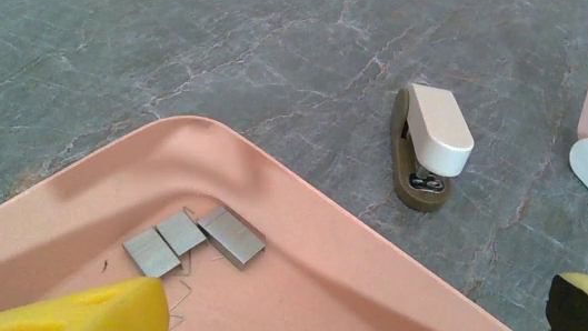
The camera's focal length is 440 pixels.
Query: distance from camera to the desk at (278, 2)?
Result: 30.9 cm
Query: Edge to edge, how wide is the staples at (195, 241)?
Result: 1.2 cm
Query: Estimate the camera's range to the tray at (367, 280).
Result: 15.4 cm
